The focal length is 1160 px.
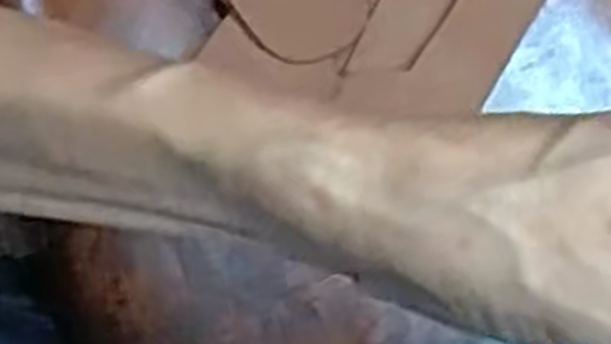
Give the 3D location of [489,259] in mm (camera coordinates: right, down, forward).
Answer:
(42, 20, 264)

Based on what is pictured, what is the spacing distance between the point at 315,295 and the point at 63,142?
8.10 inches

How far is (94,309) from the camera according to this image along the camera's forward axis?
0.478m

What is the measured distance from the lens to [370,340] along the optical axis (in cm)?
47.9

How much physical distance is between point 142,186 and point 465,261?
0.086 metres

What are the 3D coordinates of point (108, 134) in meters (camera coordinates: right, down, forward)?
(-0.049, -0.009, 0.290)

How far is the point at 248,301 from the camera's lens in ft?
1.580

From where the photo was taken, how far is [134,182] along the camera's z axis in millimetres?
298

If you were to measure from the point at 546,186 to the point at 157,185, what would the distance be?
9.8 centimetres

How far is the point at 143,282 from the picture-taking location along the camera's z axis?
47.9cm

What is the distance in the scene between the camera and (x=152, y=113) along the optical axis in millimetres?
286

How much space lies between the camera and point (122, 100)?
0.288m

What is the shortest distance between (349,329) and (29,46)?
223 mm

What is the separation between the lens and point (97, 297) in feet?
1.566

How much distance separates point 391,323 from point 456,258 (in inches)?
8.59

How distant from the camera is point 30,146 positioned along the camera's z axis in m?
0.301

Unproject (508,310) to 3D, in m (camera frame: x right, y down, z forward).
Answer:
(0.046, 0.031, 0.265)
